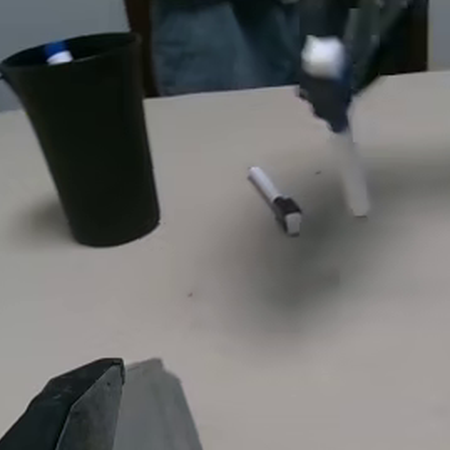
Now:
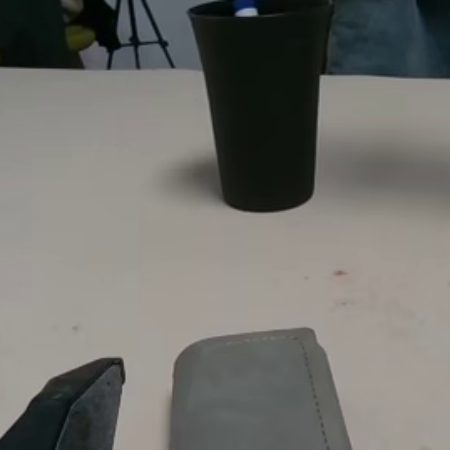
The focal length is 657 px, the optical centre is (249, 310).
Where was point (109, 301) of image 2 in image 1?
out of view
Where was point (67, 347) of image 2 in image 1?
out of view
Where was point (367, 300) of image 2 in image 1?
[219, 316]
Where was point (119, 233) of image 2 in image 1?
out of view
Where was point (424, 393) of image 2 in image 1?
[277, 397]
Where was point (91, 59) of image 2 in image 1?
out of view
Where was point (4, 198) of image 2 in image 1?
out of view
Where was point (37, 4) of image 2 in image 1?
out of view
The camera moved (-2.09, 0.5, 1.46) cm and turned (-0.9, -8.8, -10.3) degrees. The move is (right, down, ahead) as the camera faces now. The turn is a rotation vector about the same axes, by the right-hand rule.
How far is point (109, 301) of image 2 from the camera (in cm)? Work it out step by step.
Same point in image 1: out of view, so can't triangulate
Depth by eye ≈ 32.9 cm
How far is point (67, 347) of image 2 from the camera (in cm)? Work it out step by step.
Same point in image 1: out of view, so can't triangulate
Depth by eye ≈ 29.7 cm
